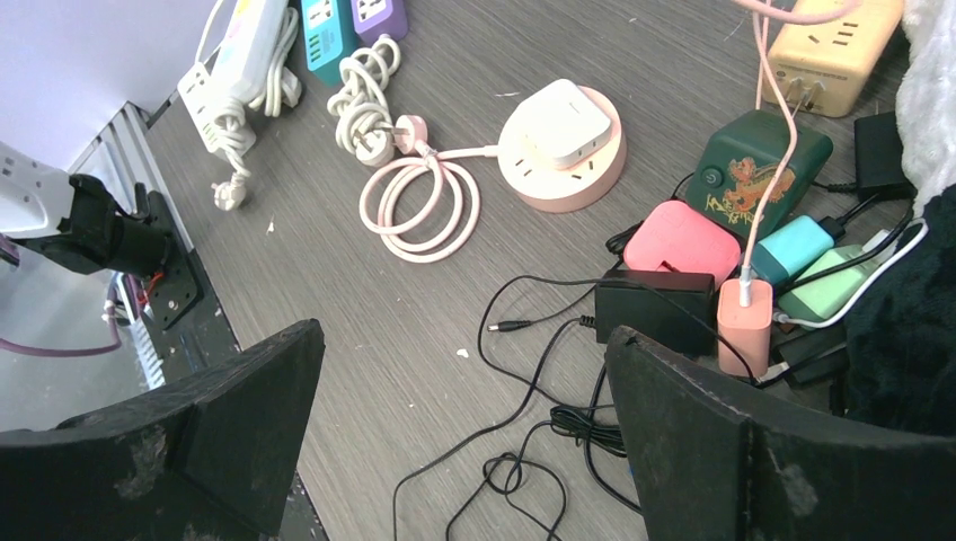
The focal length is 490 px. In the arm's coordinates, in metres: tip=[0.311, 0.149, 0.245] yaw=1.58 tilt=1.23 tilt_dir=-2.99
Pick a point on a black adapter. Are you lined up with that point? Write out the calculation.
Black adapter: at (628, 307)
Where the gripper would land, going straight down: (587, 398)
Gap right in the picture ≈ 0.037 m
Gap up in the picture ≈ 0.053 m
Picture right, in the arm's axes = (cos(yaw), sin(yaw)) = (cos(1.58), sin(1.58)) = (-0.009, 1.000)
Picture up, in the arm's axes = (-sin(yaw), cos(yaw)) = (-1.000, -0.009)
Move = gap right × picture right + gap up × picture up = 0.037 × (-0.009, 1.000) + 0.053 × (-1.000, -0.009) = (-0.053, 0.037) m
New position = tip + move = (0.311, 0.149) + (-0.053, 0.037) = (0.258, 0.186) m
Length of the move = √((-0.053)² + 0.037²) = 0.065 m
Lined up (within 0.02 m)? 0.065 ≥ 0.02, so no
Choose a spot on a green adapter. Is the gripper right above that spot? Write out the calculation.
Green adapter: at (748, 143)
Where the gripper would land, going straight down: (587, 398)
Gap right in the picture ≈ 0.116 m
Gap up in the picture ≈ 0.133 m
Picture right, in the arm's axes = (cos(yaw), sin(yaw)) = (cos(1.58), sin(1.58)) = (-0.009, 1.000)
Picture up, in the arm's axes = (-sin(yaw), cos(yaw)) = (-1.000, -0.009)
Move = gap right × picture right + gap up × picture up = 0.116 × (-0.009, 1.000) + 0.133 × (-1.000, -0.009) = (-0.134, 0.115) m
New position = tip + move = (0.311, 0.149) + (-0.134, 0.115) = (0.177, 0.264) m
Length of the move = √((-0.134)² + 0.115²) = 0.177 m
Lined up (within 0.02 m)? 0.177 ≥ 0.02, so no
